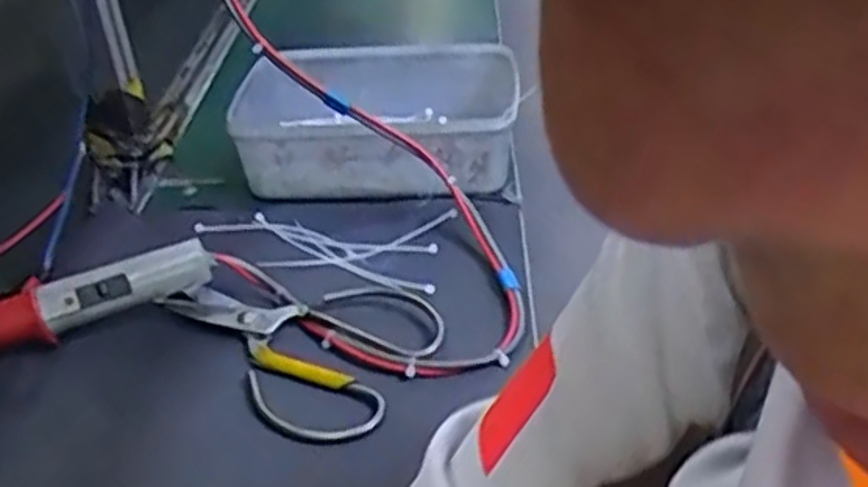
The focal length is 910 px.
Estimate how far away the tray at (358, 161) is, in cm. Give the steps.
Edges: (226, 124), (516, 119)
Actual size ≈ 23.6 cm
Size in pixels = sqrt((516 - 226)^2 + (124 - 119)^2) = 290 px
Distance = focal length * actual size / size in pixels = 910 * 23.6 / 290 = 74.1 cm
